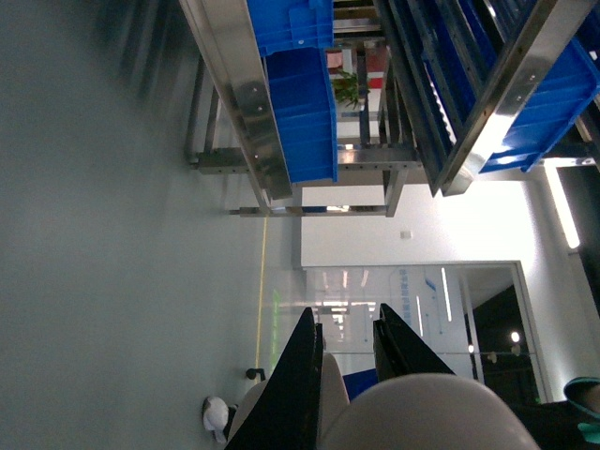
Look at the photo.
which one is more distant pixel (506,82) or pixel (477,423) -> I think pixel (506,82).
How far does pixel (310,36) lie from the point of view of this shot? -> 28.7 in from the camera.
From this vantage point, how far off is pixel (573,50)? -> Somewhere near 33.6 in.
For this image, determine the depth of pixel (214,20). -> Estimated at 24.2 in.
Next, the distance between pixel (506,82) and pixel (310,36). -> Estimated: 15.8 in.
Depth to pixel (323,434), please. -> Approximately 3.1 in.
Let me know the depth of pixel (441,411). -> I'd say 2.6 in.
